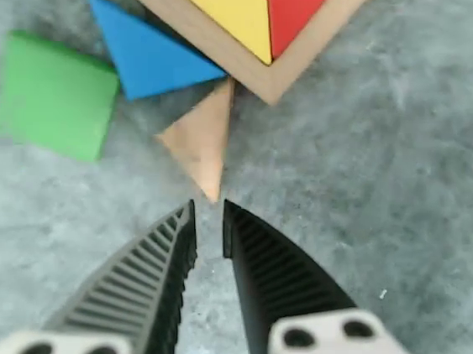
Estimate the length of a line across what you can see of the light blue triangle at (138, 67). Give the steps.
Physical size ≈ 2.2 cm
Opposite edges: (125, 91), (161, 31)
Size in pixels = √((161 - 125)² + (91 - 31)²) = 70 px
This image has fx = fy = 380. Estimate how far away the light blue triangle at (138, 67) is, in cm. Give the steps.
Depth = focal length · physical size / size in pixels = 380 · 2.2 / 70 = 11.9 cm
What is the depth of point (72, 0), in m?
0.123
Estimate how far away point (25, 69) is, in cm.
11.7
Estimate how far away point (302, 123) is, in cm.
13.4
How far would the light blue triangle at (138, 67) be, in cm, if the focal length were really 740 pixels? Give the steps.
Depth = focal length · physical size / size in pixels = 740 · 2.2 / 70 = 23.3 cm
